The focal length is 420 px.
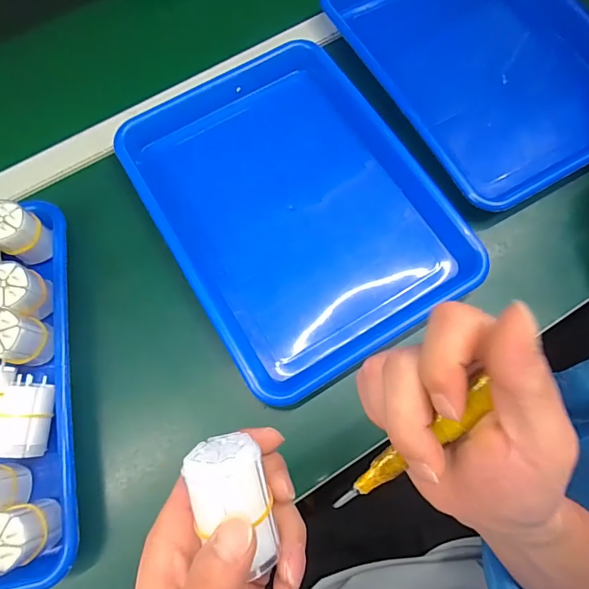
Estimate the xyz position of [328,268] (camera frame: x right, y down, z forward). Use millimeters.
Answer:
(34, -26, 420)

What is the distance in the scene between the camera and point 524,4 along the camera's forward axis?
0.503m

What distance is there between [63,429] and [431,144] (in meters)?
0.427

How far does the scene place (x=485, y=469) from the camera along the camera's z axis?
177mm

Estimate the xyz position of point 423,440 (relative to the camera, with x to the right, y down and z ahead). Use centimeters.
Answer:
(5.4, 6.1, 17.6)

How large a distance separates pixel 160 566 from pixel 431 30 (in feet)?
1.965

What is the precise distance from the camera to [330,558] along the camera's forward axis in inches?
18.66

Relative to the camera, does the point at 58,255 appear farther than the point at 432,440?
Yes

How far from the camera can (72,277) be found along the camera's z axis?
15.40 inches

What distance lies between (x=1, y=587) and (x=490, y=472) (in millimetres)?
363

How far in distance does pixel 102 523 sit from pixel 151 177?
32.3cm

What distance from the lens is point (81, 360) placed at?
1.267ft

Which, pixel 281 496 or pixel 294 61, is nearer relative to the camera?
pixel 281 496

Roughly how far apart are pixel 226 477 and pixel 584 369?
537 millimetres

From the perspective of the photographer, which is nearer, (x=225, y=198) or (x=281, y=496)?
(x=281, y=496)

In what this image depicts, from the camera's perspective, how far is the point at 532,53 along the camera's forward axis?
491mm

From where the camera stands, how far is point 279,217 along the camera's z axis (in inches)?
17.19

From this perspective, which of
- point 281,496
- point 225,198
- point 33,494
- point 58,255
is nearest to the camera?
point 281,496

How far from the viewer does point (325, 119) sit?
0.457 metres

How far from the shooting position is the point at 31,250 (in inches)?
15.55

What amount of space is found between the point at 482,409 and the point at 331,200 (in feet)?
1.002

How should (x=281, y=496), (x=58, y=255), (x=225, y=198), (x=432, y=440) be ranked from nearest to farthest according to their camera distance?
(x=432, y=440), (x=281, y=496), (x=58, y=255), (x=225, y=198)

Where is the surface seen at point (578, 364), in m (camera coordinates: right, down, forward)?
(0.371, 0.091, 0.546)
